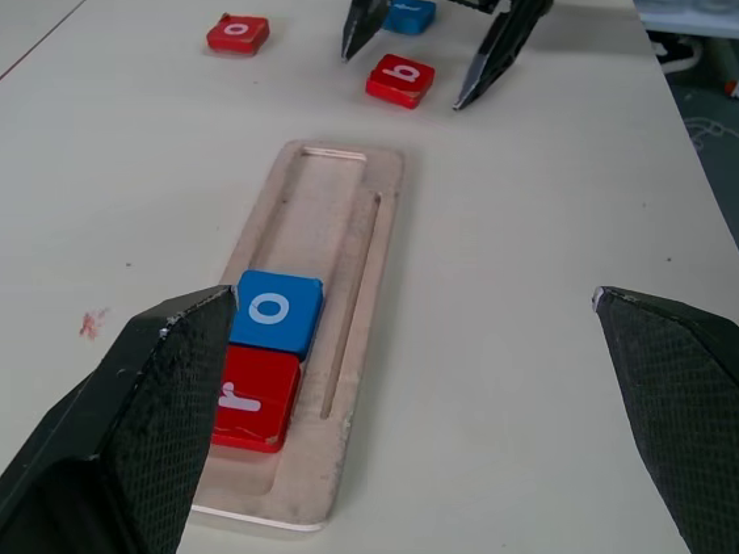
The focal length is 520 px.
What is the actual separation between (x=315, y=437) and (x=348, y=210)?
99mm

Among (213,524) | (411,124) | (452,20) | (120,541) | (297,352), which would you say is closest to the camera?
(120,541)

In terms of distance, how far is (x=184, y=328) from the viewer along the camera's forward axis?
0.08 meters

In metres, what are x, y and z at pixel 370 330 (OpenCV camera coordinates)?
(0.000, 0.019, 0.186)

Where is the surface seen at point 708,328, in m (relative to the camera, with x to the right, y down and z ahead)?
(0.049, 0.008, 0.074)

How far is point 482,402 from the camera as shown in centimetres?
17.1

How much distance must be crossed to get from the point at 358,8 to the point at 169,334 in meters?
0.26

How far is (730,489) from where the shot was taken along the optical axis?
6.6cm

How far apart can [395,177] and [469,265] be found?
5.7cm

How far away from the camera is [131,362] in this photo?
66 millimetres

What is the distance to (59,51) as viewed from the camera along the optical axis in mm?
298

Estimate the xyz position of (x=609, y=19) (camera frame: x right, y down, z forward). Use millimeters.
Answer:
(162, -175, 344)

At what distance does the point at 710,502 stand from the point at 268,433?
118 millimetres

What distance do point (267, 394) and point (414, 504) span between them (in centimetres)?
5.6

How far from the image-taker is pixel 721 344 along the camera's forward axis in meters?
0.07

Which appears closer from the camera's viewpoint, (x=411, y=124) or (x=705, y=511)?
(x=705, y=511)

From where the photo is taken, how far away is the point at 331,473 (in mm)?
154

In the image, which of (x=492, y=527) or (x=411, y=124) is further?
(x=411, y=124)

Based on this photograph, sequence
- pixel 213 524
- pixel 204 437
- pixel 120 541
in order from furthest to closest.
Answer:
pixel 213 524, pixel 204 437, pixel 120 541

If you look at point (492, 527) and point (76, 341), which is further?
point (76, 341)

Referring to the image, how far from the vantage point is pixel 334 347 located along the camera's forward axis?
0.18 meters

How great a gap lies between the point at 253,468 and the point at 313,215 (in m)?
0.10

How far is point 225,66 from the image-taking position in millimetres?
290
